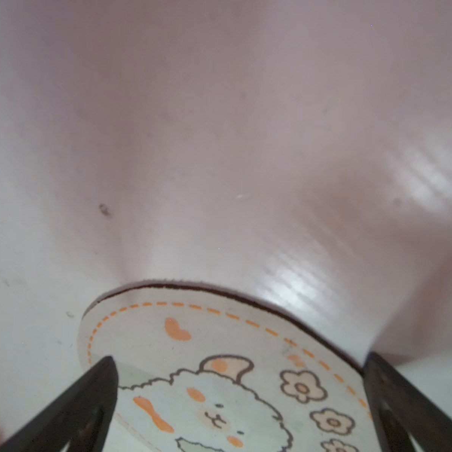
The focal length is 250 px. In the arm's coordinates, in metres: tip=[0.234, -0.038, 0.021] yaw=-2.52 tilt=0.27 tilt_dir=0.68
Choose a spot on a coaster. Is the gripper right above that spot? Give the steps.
Coaster: pixel (230, 380)
Spot straight below the gripper: (254, 345)
Offset right in the image ≈ -0.012 m
Offset up in the image ≈ -0.028 m
Image right, in the arm's axes = (cos(yaw), sin(yaw)) = (cos(-2.52), sin(-2.52)) = (-0.813, -0.582)
Image up, in the arm's axes = (-sin(yaw), cos(yaw)) = (0.582, -0.813)
Move = offset right * image right + offset up * image up = -0.012 * (-0.813, -0.582) + (-0.028) * (0.582, -0.813) = (-0.007, 0.030) m
Target = tip + move = (0.234, -0.038) + (-0.007, 0.030) = (0.227, -0.008) m
Length of the move = sqrt((-0.007)^2 + 0.030^2) = 0.031 m
Lined up (within 0.02 m)? 0.031 >= 0.02, so no
